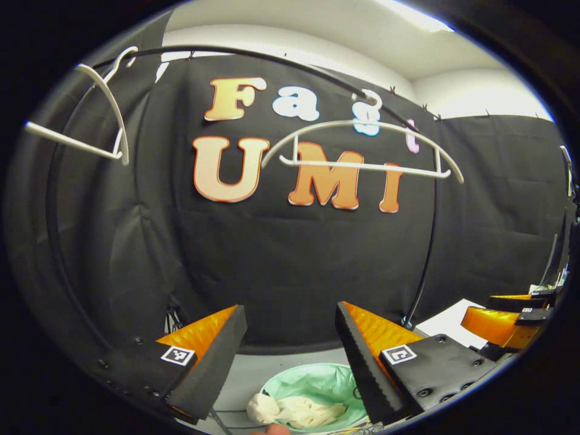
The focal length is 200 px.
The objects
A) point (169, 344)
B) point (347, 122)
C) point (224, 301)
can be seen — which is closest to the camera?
point (169, 344)

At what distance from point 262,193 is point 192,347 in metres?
0.733

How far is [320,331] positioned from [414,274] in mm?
691

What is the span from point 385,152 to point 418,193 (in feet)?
1.078

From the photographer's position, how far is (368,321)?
0.099 m

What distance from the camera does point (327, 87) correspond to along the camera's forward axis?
79.1 centimetres

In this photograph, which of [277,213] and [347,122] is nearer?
[347,122]

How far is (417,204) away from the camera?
92.1 centimetres

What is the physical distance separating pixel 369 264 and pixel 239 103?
42.73 inches

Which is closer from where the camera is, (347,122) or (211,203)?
(347,122)

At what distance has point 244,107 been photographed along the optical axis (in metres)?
0.727

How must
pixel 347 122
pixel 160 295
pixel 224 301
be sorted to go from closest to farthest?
pixel 347 122
pixel 160 295
pixel 224 301

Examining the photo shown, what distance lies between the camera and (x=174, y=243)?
747 mm

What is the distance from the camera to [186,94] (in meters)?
0.646

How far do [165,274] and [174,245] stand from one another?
0.522ft

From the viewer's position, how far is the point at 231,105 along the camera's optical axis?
2.339ft

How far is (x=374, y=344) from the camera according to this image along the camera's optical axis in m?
0.072

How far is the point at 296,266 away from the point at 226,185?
0.501 metres

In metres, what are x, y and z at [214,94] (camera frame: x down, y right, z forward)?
(-0.660, -0.357, 0.684)

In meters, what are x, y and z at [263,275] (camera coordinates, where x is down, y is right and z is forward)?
(0.293, -0.116, 0.814)

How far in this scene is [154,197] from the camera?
0.670m

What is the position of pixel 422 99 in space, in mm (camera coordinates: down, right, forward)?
(-975, 956, 882)

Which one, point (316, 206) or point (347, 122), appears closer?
point (347, 122)
